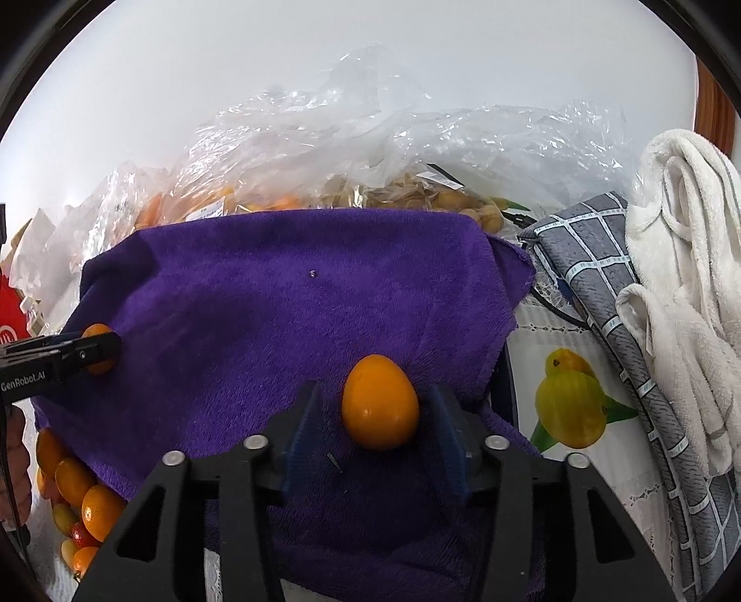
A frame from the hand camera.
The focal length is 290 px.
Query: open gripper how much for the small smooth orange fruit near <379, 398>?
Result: 3.1cm
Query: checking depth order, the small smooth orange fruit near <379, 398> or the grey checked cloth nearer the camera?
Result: the small smooth orange fruit
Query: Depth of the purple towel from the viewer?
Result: 17.7cm
